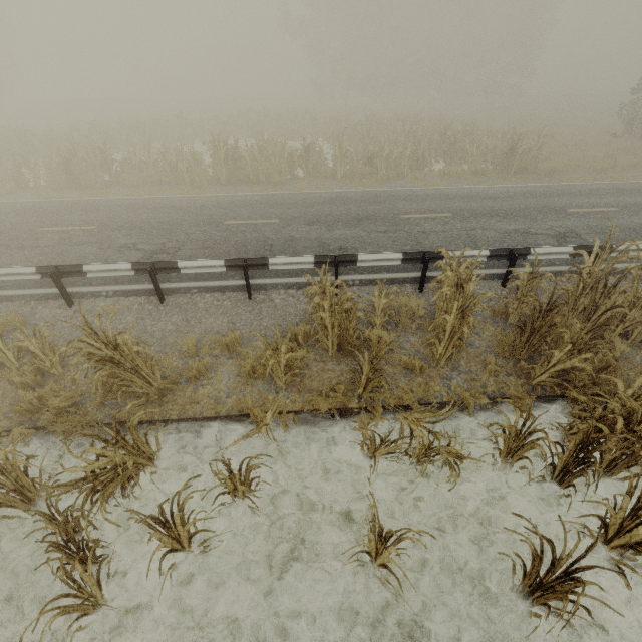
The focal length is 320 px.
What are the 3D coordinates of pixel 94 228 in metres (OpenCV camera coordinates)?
(-7.24, -2.97, 10.27)

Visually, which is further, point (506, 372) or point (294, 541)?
point (506, 372)

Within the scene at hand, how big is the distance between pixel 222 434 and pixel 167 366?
168 centimetres

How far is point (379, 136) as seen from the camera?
21.7m

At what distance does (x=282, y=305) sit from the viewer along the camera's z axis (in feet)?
23.9

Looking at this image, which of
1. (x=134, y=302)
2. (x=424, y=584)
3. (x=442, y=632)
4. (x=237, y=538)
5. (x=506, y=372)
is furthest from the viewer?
(x=134, y=302)

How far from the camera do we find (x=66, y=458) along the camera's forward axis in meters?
4.99

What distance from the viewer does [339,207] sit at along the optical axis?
11.6m

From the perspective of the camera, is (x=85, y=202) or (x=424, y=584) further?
(x=85, y=202)

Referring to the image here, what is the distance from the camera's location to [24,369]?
17.7 ft

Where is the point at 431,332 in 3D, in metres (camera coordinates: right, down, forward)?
(2.24, 0.23, 6.48)

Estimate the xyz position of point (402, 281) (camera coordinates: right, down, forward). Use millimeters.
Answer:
(2008, -973, 7883)

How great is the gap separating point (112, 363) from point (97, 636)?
3191 millimetres

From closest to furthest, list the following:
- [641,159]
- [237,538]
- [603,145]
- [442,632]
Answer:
[442,632], [237,538], [641,159], [603,145]

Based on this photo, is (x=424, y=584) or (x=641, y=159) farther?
(x=641, y=159)

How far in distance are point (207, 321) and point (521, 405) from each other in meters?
6.05

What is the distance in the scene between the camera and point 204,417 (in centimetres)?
520

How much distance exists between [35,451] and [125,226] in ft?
25.1

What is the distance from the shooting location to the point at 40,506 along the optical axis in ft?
14.4

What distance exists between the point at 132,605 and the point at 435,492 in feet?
13.7

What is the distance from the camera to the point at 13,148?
63.6 feet

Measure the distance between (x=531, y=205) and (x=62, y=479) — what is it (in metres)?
14.8
